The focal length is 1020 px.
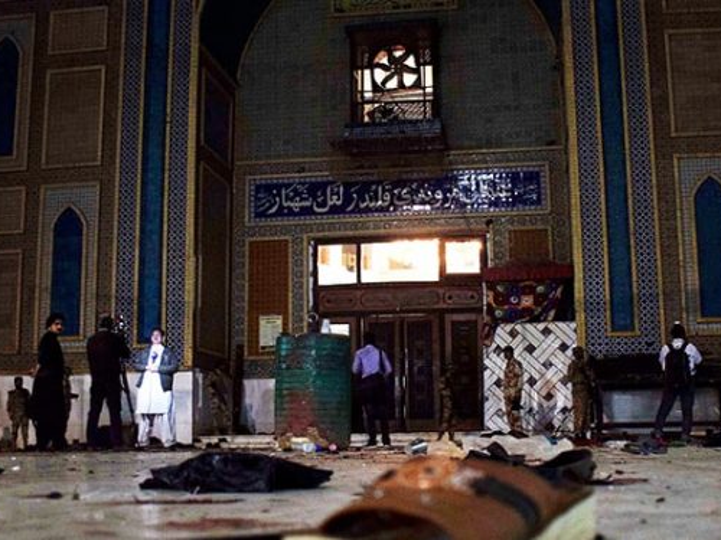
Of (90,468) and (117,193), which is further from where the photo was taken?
(117,193)

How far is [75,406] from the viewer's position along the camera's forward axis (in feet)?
41.8

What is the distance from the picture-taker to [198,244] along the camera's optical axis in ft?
42.8

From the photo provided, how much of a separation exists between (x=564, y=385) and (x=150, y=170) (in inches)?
233

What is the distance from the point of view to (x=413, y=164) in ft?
46.8

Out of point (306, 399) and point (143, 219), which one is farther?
point (143, 219)

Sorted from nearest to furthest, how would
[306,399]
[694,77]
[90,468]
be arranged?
[90,468], [306,399], [694,77]

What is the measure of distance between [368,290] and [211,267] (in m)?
2.26

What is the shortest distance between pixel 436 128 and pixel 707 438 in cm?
582

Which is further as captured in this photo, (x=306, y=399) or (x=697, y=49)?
(x=697, y=49)

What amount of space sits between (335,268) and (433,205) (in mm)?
1646

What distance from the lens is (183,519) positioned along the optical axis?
8.95 feet

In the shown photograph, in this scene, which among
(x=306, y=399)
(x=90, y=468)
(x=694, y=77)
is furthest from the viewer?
(x=694, y=77)

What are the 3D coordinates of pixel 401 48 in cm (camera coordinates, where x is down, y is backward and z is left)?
(-317, -1448, -59)

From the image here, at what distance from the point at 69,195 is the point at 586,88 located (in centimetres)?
680

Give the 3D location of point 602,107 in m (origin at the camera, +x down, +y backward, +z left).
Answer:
(-2.02, -12.50, -2.99)

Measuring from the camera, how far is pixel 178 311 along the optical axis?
1278 cm

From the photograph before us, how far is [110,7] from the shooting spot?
45.1 ft

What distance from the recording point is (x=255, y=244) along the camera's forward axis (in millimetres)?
14342

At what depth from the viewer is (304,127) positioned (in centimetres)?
1458

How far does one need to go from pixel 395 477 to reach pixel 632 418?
34.7ft

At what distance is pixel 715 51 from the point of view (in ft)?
41.1

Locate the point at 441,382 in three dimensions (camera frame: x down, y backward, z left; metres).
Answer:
(1.39, -12.54, -1.01)
